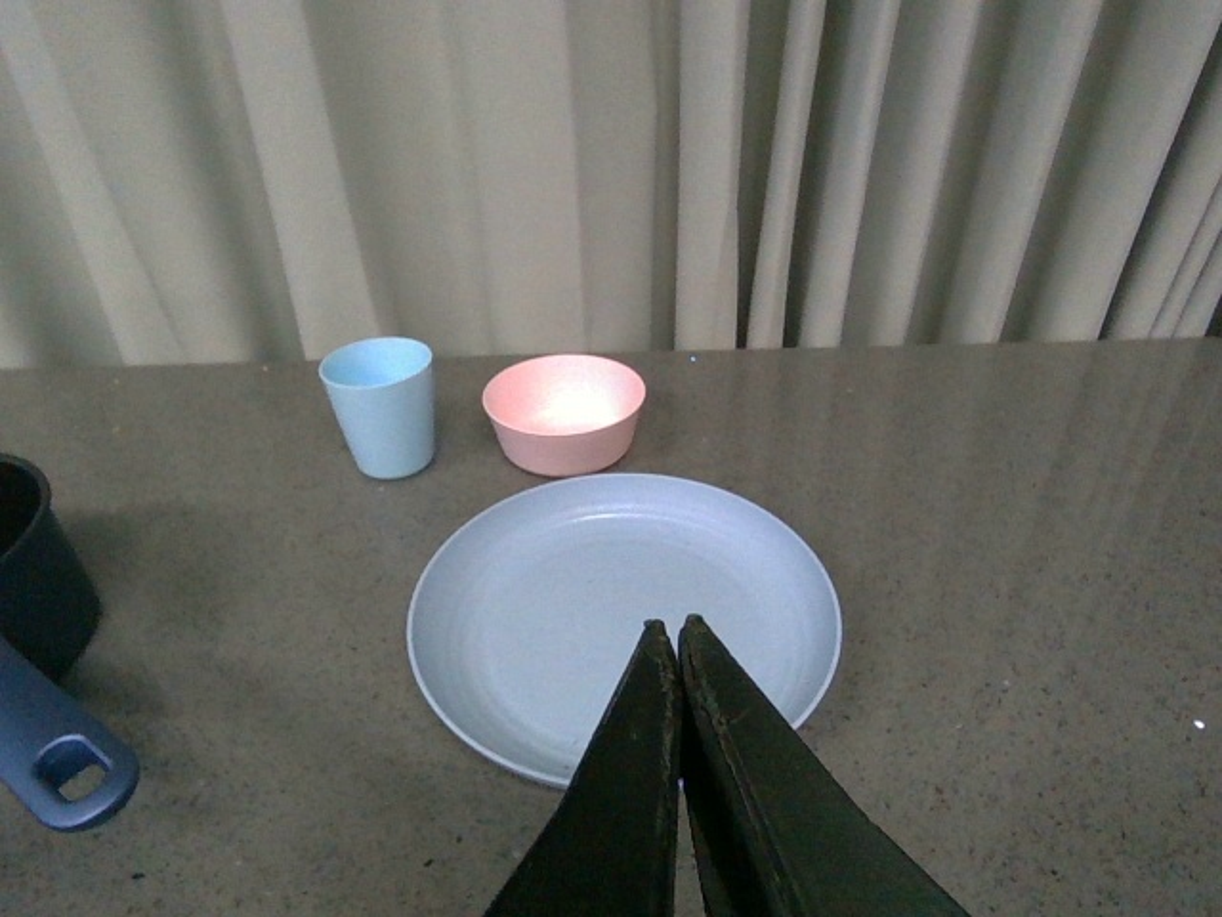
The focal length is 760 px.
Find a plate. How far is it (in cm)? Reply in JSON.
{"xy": [527, 612], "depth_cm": 42.7}
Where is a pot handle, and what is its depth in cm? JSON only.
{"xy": [52, 744], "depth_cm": 25.7}
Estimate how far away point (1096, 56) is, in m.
0.601
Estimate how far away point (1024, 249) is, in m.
0.676
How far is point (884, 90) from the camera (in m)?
0.608
